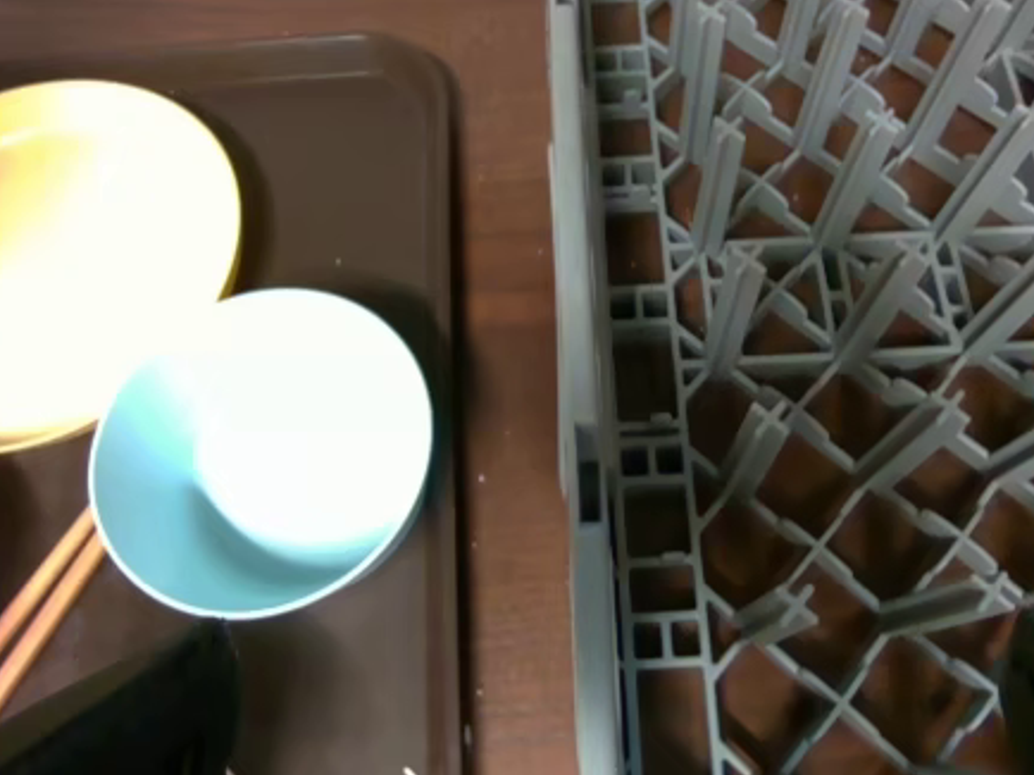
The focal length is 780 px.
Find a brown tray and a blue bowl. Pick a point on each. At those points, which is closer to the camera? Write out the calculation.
Brown tray: at (322, 108), depth ≈ 37.9 cm
Blue bowl: at (265, 428), depth ≈ 30.6 cm
Compare the depths: 30.6 < 37.9
Closer: blue bowl
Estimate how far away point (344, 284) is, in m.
0.343
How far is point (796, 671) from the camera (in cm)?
27.4
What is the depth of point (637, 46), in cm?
37.4
